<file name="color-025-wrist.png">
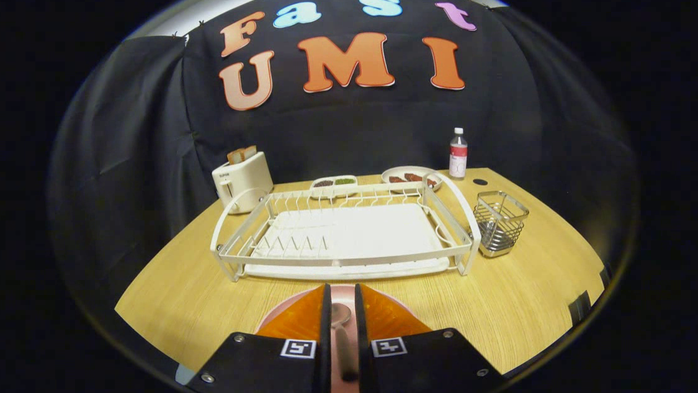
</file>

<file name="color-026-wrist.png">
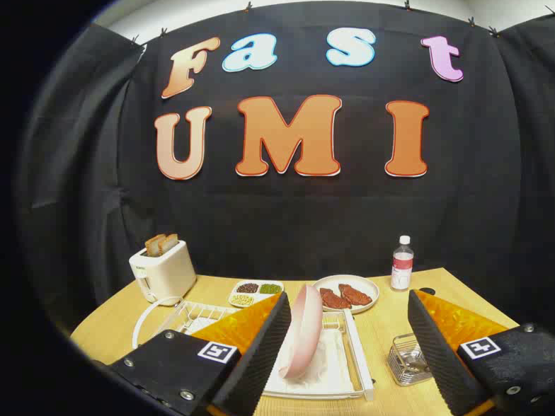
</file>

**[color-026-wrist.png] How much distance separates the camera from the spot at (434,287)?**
51.5 centimetres

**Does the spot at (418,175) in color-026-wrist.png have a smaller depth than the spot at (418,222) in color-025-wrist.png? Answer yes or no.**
no

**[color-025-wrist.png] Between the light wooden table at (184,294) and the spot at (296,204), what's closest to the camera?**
the light wooden table at (184,294)

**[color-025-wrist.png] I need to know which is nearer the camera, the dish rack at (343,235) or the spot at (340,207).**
the dish rack at (343,235)

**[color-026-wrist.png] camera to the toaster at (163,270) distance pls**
53.6 centimetres

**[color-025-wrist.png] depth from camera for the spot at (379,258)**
24.3 centimetres

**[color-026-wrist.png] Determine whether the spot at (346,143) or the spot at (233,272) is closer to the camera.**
the spot at (346,143)

